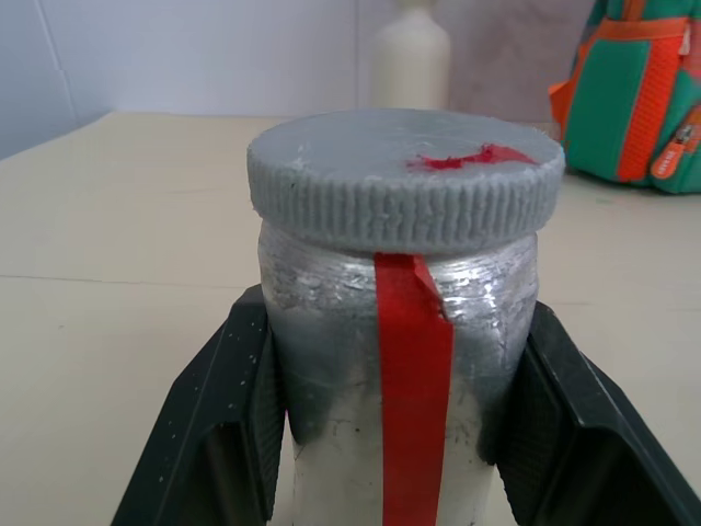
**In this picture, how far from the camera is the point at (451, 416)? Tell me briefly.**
The point at (451, 416) lies at roughly 6.4cm from the camera.

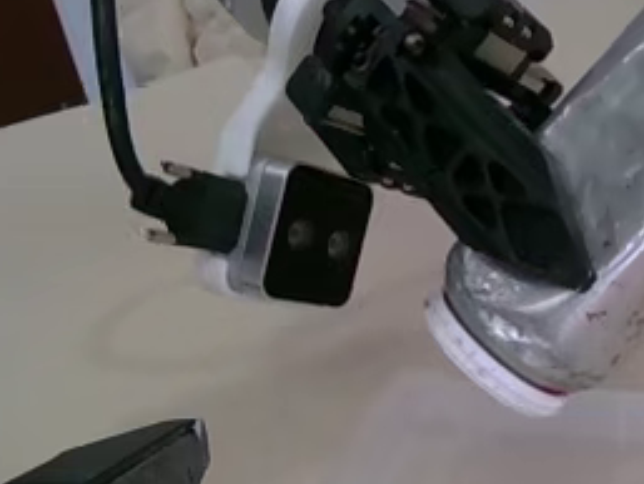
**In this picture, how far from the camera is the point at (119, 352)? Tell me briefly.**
The point at (119, 352) lies at roughly 47.4cm from the camera.

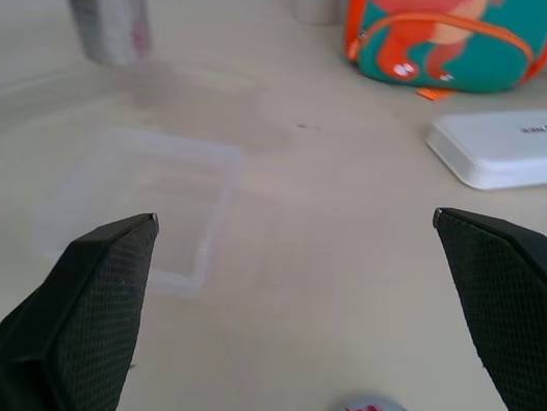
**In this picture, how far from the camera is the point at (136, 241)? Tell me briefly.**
The point at (136, 241) lies at roughly 8.9cm from the camera.

